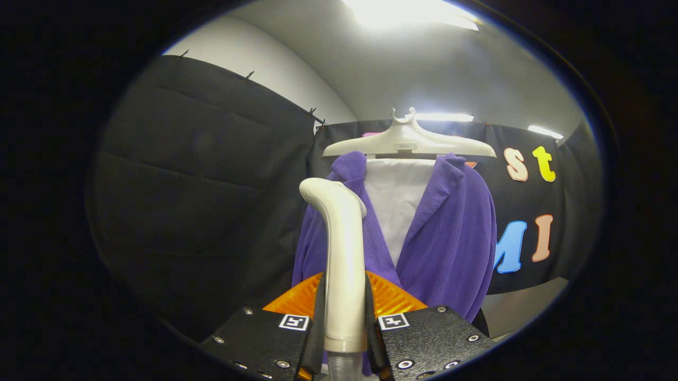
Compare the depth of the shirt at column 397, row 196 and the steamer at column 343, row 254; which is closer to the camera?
Looks like the steamer.
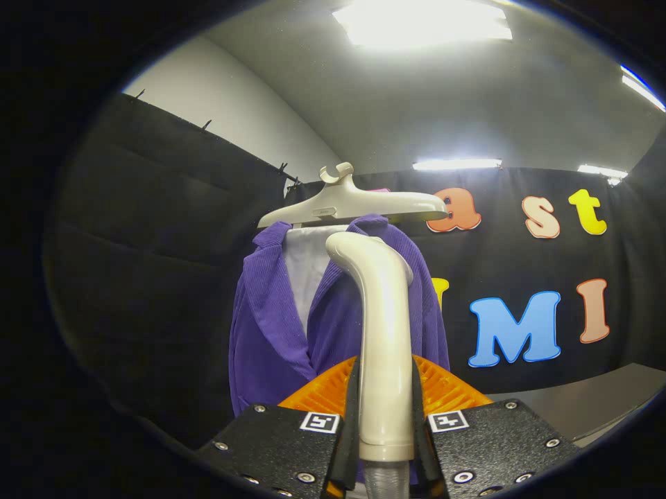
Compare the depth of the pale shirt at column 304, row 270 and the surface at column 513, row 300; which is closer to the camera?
Looks like the pale shirt at column 304, row 270.
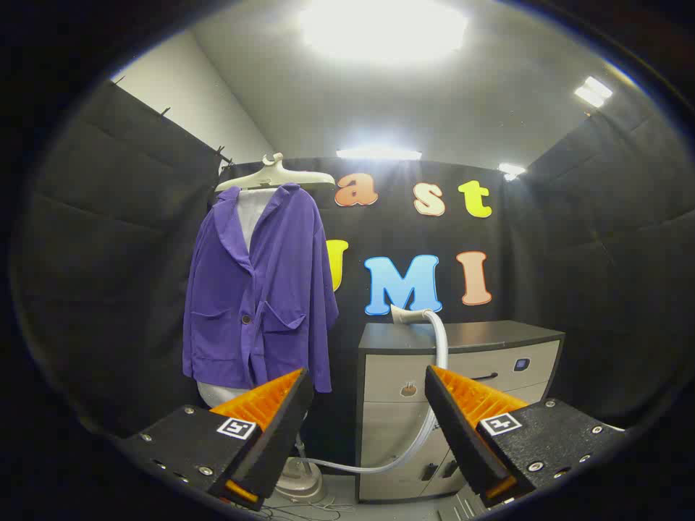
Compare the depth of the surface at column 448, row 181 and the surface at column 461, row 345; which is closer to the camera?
Looks like the surface at column 461, row 345.
